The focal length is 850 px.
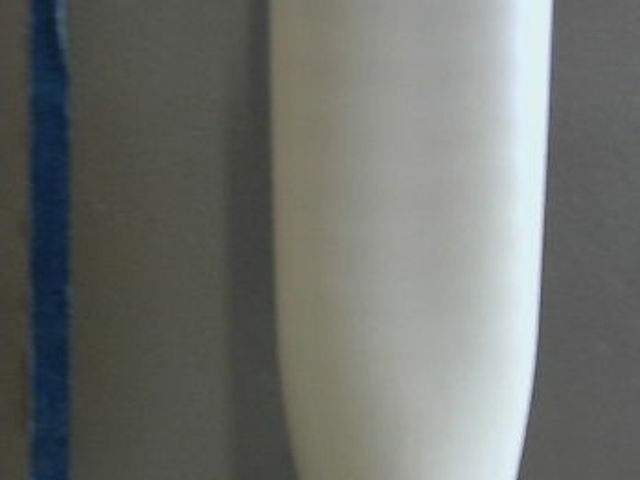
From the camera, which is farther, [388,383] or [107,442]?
[107,442]

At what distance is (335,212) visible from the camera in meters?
0.108

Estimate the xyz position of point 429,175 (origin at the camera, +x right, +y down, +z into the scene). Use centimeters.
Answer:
(1.3, -0.8, 10.5)

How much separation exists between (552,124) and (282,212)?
121 mm

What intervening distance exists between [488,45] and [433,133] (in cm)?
1.3

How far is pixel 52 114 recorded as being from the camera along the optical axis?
0.212 metres

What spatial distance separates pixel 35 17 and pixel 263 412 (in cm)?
11.3

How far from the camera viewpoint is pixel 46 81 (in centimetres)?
21.2

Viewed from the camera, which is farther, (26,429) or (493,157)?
(26,429)

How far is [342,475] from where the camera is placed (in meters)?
0.109

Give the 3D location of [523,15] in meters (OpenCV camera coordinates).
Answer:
(0.026, -0.028, 0.109)

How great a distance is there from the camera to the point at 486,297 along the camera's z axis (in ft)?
0.352

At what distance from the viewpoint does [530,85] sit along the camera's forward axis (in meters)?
0.110

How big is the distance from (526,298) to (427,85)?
0.031 meters

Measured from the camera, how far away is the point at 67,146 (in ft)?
0.697

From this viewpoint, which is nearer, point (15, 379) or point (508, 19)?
point (508, 19)

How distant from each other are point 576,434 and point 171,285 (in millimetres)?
110

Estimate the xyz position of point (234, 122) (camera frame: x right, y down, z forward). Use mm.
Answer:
(-21, -29, 212)

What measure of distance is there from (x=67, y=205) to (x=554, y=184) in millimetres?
122

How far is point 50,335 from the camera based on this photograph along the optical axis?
0.214 m

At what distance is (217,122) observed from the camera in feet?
0.697
